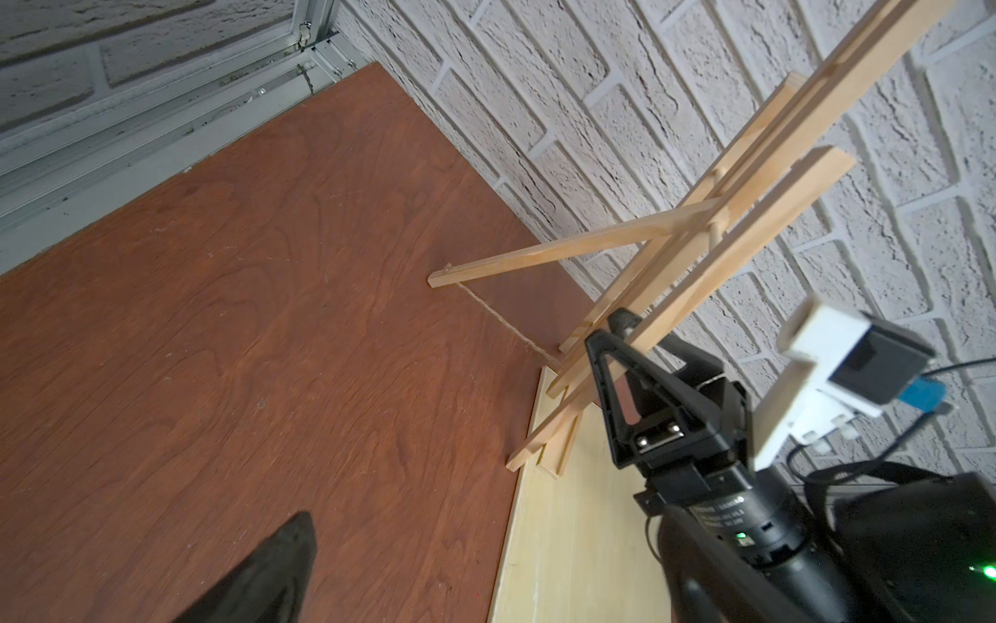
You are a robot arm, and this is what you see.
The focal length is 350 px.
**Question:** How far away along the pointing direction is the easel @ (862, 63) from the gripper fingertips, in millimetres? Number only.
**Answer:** 132

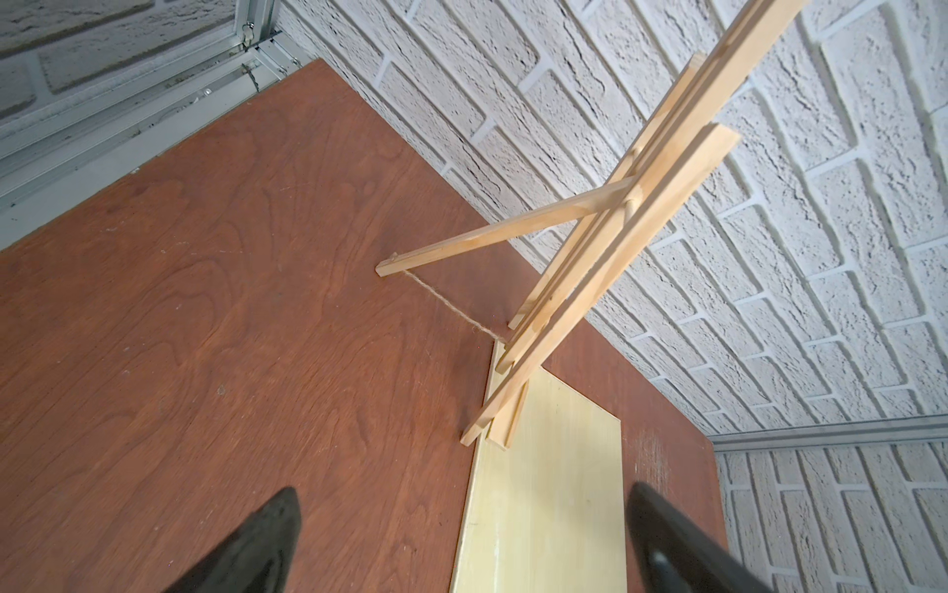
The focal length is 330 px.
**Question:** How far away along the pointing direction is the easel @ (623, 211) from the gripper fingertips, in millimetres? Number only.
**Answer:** 172

